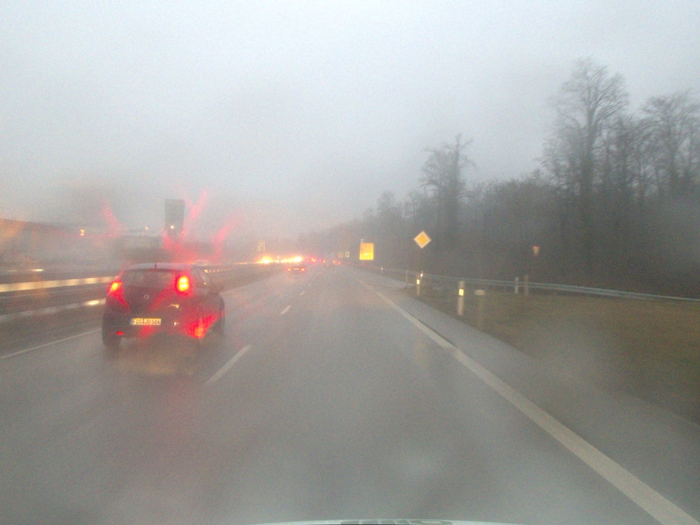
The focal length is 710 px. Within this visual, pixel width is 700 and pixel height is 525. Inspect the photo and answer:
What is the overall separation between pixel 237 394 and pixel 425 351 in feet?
84.1

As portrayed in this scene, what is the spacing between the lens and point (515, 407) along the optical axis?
7.70 m

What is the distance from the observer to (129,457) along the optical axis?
18.7 ft

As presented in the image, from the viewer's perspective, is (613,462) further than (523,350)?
No

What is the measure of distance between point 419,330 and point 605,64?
23.6 metres

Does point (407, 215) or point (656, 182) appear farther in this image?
point (407, 215)

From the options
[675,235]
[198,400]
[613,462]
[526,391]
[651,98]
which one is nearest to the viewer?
[613,462]

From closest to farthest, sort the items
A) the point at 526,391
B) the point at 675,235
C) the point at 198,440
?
the point at 198,440 → the point at 526,391 → the point at 675,235

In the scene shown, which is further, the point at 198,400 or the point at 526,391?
the point at 526,391

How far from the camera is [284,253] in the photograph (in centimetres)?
6756

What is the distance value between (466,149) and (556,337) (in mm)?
18374

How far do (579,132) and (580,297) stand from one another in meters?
2.35

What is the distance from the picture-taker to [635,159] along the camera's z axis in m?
10.4

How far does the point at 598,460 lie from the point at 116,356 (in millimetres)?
7259

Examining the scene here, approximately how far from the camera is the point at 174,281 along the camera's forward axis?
35.2 ft

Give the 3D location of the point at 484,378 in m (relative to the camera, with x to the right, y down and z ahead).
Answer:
(1.85, 1.52, 9.71)

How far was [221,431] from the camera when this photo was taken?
6.46 meters

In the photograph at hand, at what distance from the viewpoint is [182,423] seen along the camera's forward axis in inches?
260

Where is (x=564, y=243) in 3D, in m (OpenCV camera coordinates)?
(3.21, -0.27, 10.52)

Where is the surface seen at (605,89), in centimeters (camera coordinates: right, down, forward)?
(371, -240, 1018)

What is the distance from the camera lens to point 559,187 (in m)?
10.4

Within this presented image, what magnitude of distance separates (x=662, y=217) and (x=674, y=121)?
4.31ft

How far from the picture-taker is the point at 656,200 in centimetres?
1017
